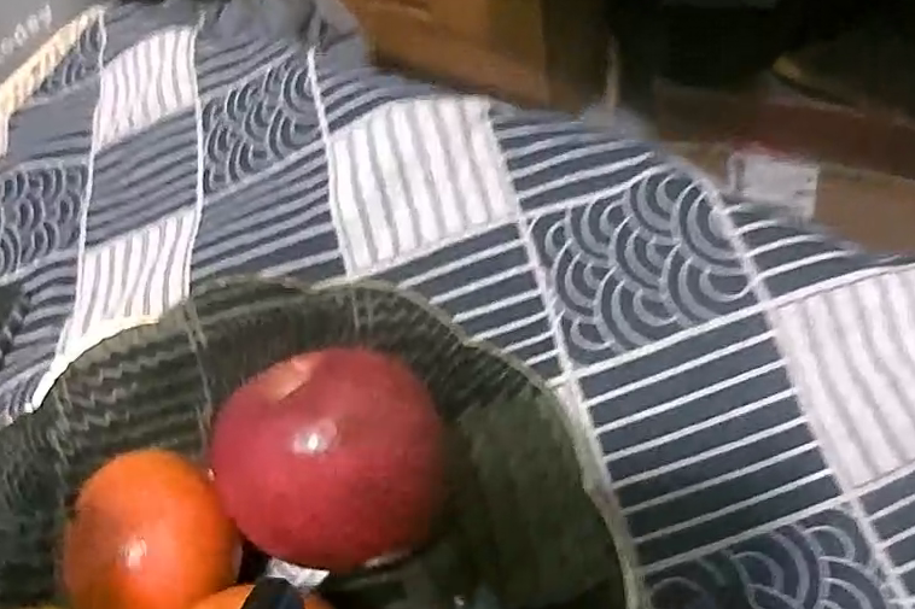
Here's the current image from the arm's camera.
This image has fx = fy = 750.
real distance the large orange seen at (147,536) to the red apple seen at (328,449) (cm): 6.4
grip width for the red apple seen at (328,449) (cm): 6.9
